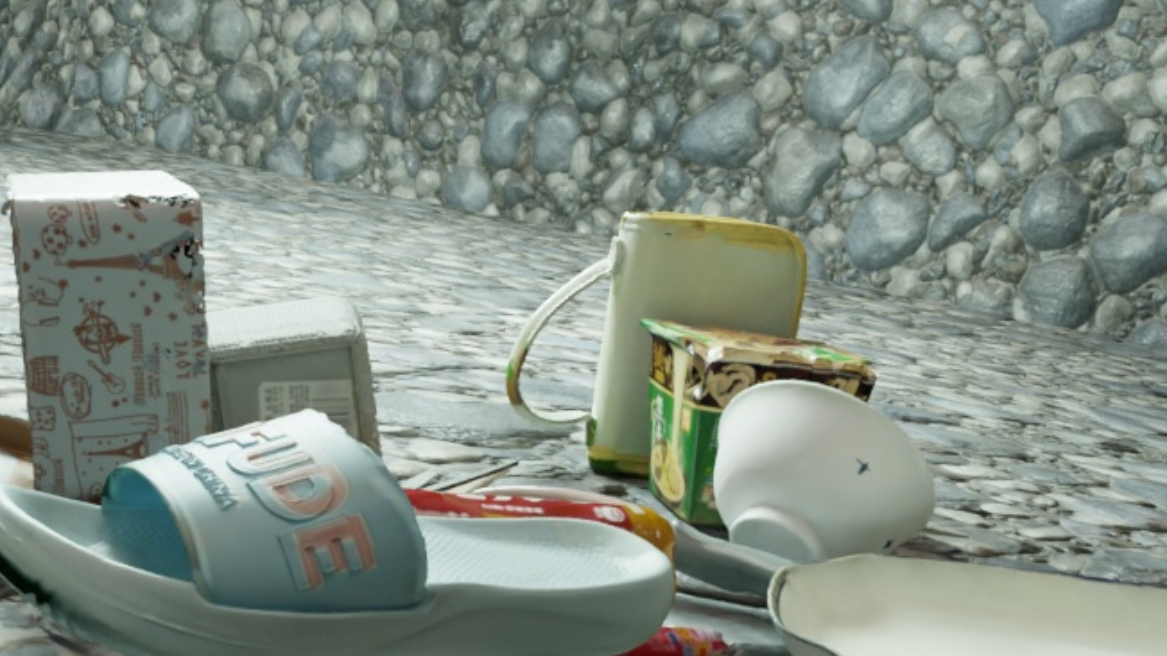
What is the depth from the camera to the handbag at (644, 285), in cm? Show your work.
Edge pixels: (800, 239), (590, 466)
Actual size across the line of sight ≈ 19.2 cm
Size in the image = √((800 − 590)² + (466 − 239)²) = 309 px
Focal length ≈ 1640 px
Distance = focal length × actual size ÷ size in the image = 1640 × 19.2 ÷ 309 = 101.9 cm
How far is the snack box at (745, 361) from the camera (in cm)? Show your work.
Edge pixels: (648, 390), (873, 390)
Actual size across the line of sight ≈ 13.0 cm
Size in the image = 873 − 648 = 225 px
Distance = focal length × actual size ÷ size in the image = 1640 × 13.0 ÷ 225 = 94.8 cm
